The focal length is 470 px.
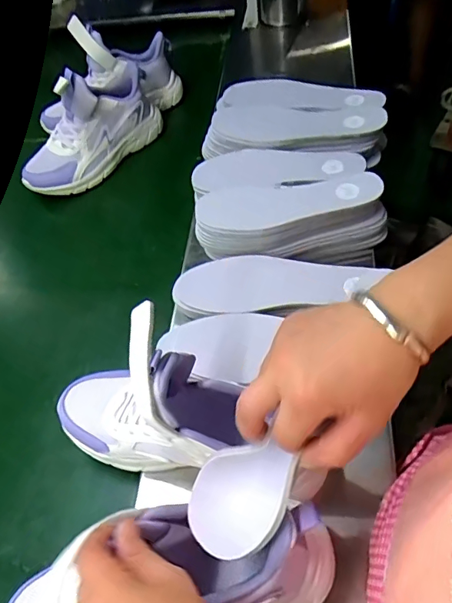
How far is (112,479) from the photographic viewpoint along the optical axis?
486 mm

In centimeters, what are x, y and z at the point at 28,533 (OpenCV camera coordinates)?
(-19.5, 22.9, 46.6)

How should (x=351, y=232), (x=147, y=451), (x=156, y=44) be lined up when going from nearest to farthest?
(x=147, y=451), (x=351, y=232), (x=156, y=44)

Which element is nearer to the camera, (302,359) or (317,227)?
(302,359)

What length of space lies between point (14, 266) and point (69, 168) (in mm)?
180

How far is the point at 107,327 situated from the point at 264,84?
0.420 meters

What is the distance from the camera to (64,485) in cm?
48.8

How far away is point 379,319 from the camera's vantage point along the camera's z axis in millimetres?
249

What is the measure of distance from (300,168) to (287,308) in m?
0.200

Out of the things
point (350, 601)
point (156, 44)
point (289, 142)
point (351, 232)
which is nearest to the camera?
point (350, 601)

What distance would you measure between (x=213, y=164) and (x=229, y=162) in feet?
0.070

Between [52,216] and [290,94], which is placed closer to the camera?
[290,94]

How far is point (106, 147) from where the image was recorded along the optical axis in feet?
2.504

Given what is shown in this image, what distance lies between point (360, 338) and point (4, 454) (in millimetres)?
447

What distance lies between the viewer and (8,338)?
0.625 metres

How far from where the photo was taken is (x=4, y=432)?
1.780ft

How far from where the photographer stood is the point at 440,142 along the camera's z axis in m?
1.652

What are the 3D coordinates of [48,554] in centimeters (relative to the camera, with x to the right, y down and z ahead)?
(-17.0, 24.3, 45.2)

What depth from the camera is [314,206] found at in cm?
55.0

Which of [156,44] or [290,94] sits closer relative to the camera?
[290,94]

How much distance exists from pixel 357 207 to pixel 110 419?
35.1 cm

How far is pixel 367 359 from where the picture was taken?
243 mm

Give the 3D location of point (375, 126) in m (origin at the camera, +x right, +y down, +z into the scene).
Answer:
(0.192, -0.225, 0.607)
